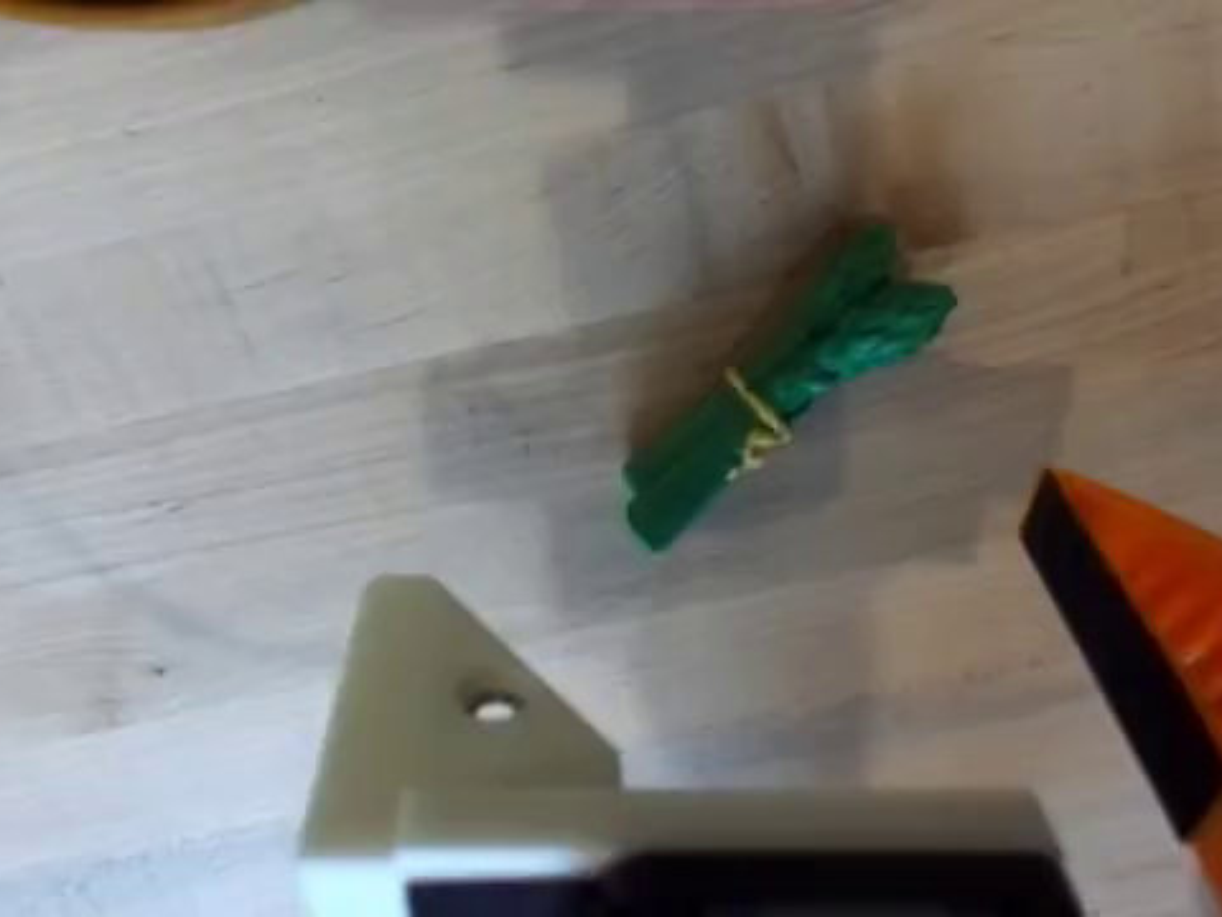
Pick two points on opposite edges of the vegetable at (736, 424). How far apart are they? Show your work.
Physical size: about 9.1 cm
Edge pixels: (626, 521), (904, 278)
Size in the image = sqrt((904 - 626)^2 + (521 - 278)^2) = 369 px
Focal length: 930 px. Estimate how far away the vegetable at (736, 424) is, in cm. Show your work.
Depth = focal length * physical size / size in the image = 930 * 9.1 / 369 = 22.9 cm
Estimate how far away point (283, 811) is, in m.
0.30
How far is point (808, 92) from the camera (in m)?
0.23
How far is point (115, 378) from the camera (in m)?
0.25
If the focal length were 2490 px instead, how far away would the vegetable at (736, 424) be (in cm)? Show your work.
Depth = focal length * physical size / size in the image = 2490 * 9.1 / 369 = 61.4 cm
